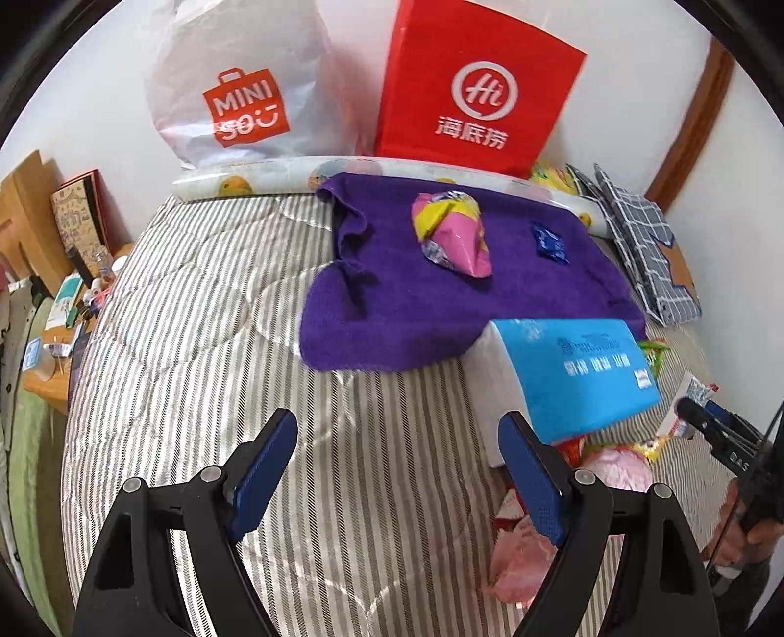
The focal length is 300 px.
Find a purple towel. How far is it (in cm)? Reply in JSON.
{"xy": [402, 304], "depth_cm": 24.7}
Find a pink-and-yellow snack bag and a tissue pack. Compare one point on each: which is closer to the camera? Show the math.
Pink-and-yellow snack bag: at (453, 232), depth ≈ 23.6 cm
Tissue pack: at (583, 372), depth ≈ 17.0 cm
Comparison: 17.0 < 23.6
Closer: tissue pack
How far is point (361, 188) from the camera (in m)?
0.301
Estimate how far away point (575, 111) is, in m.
0.378
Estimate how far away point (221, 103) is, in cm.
21.4
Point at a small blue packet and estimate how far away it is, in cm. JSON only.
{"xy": [549, 242], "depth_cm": 32.6}
